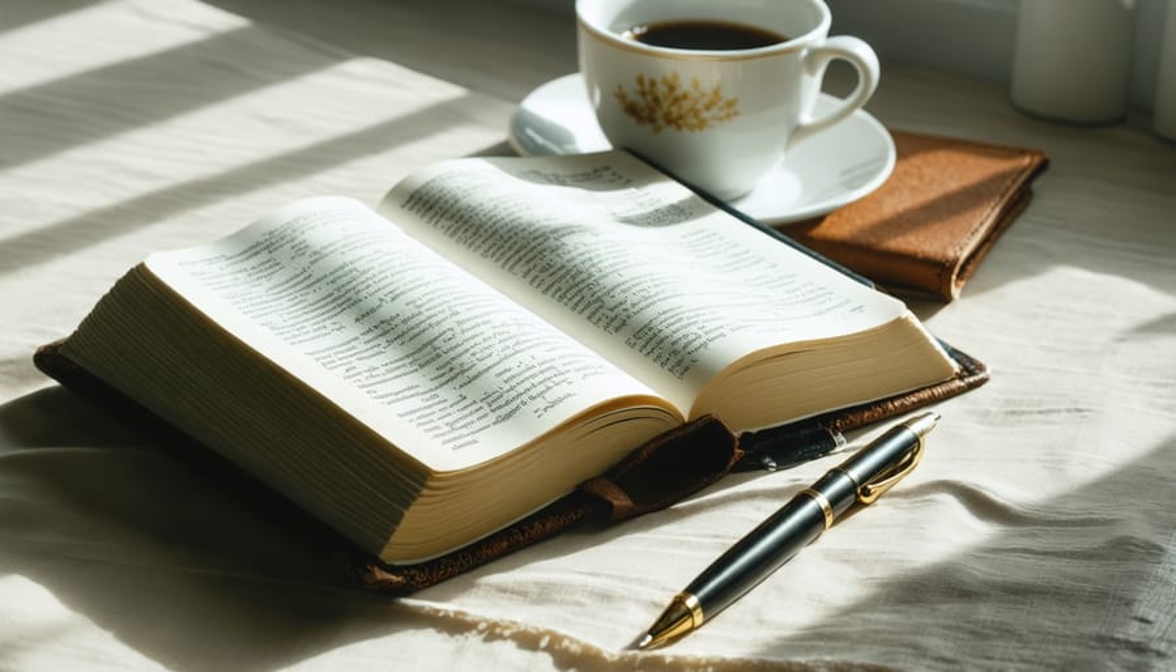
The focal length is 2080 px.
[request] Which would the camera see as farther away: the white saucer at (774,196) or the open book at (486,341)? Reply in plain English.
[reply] My answer is the white saucer.
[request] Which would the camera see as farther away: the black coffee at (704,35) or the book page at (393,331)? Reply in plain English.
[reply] My answer is the black coffee.
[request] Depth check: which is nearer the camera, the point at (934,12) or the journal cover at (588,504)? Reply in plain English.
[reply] The journal cover at (588,504) is closest.
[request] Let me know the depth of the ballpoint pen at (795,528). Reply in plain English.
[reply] That's 0.612 metres.
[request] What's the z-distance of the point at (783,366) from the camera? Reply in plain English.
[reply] It's about 0.655 metres away.
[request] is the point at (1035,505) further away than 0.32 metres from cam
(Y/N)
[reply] Y
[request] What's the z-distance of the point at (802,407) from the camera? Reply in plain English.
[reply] That's 0.667 metres.
